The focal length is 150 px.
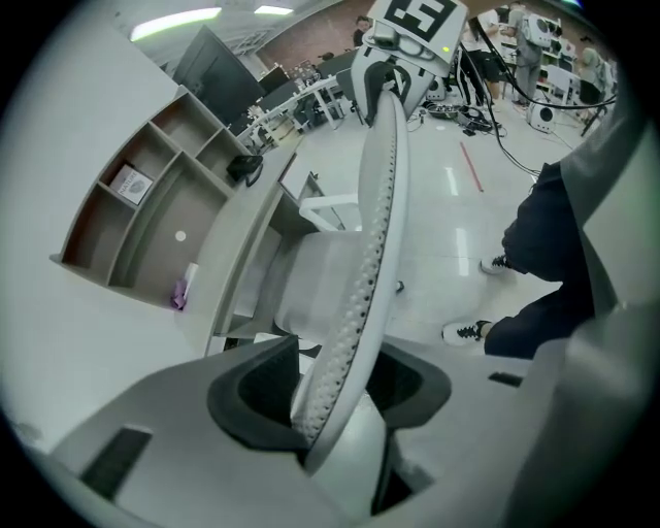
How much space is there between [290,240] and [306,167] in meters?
0.452

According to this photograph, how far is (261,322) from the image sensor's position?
2.709 feet

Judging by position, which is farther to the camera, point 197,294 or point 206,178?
point 206,178

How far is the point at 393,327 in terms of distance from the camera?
805 mm

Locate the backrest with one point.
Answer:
(362, 289)

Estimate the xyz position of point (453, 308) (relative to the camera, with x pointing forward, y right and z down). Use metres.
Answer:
(0.691, 0.685, 0.261)

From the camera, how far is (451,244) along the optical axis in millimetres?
813

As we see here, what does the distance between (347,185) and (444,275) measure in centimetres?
116.5

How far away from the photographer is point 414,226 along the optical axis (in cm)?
97.2

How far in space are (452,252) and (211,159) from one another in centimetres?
149.2

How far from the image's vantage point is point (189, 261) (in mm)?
640

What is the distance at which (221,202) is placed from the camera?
0.742 m

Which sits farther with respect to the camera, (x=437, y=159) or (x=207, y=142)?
(x=437, y=159)

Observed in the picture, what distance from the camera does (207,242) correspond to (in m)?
0.639

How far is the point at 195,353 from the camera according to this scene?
1.228 ft

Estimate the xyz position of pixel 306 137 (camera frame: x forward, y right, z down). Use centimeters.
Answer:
(247.8, -38.0, -233.2)

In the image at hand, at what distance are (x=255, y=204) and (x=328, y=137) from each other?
2.360 meters

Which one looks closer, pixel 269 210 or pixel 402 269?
pixel 269 210
